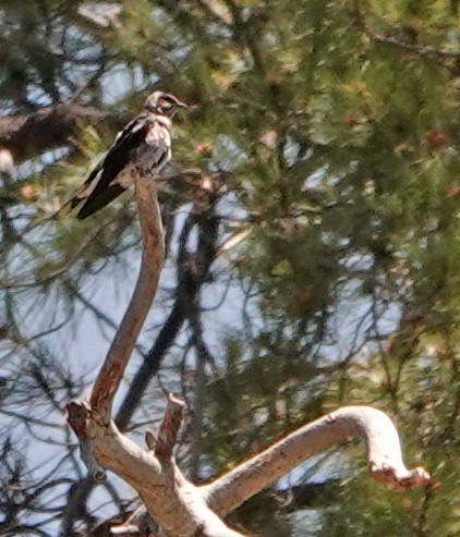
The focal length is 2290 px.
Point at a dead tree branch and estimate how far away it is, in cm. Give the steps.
Pixel: (314, 443)
Opposite edges: (201, 489), (397, 439)
Span in pixels = sqrt((397 - 201)^2 + (489 - 439)^2) = 202 px
True span ≈ 19.6 cm
Depth = focal length * true span / span in pixels = 2290 * 19.6 / 202 = 222.2 cm
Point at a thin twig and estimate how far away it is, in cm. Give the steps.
Pixel: (169, 428)
Opposite edges: (161, 461), (177, 398)
Span in pixels = sqrt((177 - 161)^2 + (461 - 398)^2) = 65 px
True span ≈ 6.2 cm
Depth = focal length * true span / span in pixels = 2290 * 6.2 / 65 = 218.4 cm
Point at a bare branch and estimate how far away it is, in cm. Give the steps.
Pixel: (134, 306)
Opposite edges: (104, 422), (149, 186)
Span in pixels = sqrt((149 - 104)^2 + (422 - 186)^2) = 240 px
True span ≈ 22.9 cm
Depth = focal length * true span / span in pixels = 2290 * 22.9 / 240 = 218.5 cm
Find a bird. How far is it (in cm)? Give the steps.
Pixel: (129, 156)
Opposite edges: (58, 218), (178, 99)
Span in pixels = sqrt((178 - 58)^2 + (218 - 99)^2) = 169 px
True span ≈ 18.2 cm
Depth = focal length * true span / span in pixels = 2290 * 18.2 / 169 = 246.6 cm
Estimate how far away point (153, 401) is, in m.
2.98
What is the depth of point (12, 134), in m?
3.11
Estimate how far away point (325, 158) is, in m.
2.58
